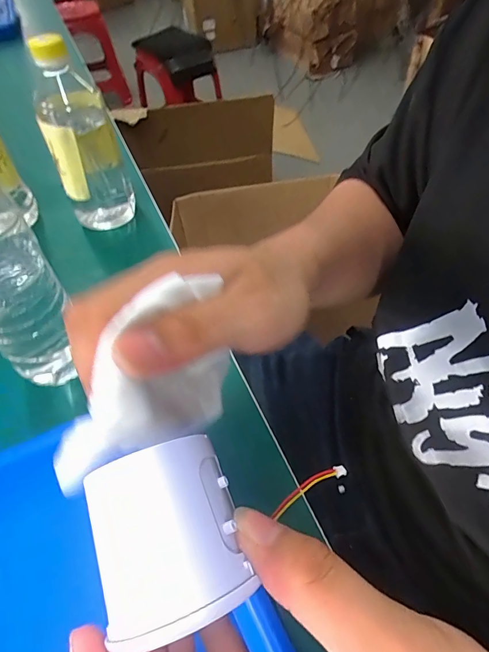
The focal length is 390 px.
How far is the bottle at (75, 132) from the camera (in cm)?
40.7
